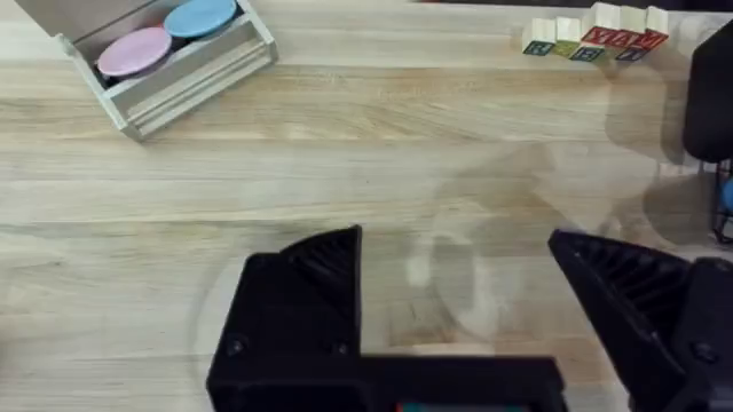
Where along the depth axis is the spot at pixel x=479, y=94, counting from the camera?
506 millimeters

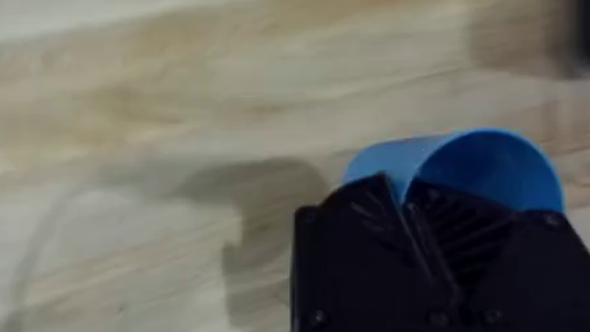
Where along the depth axis is the spot at pixel x=424, y=0, counting from the camera?
405 millimeters

